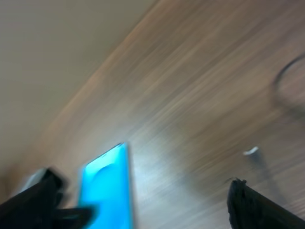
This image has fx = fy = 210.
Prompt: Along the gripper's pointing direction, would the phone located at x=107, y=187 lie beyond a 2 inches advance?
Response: yes

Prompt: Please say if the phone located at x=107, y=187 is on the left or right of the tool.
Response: left

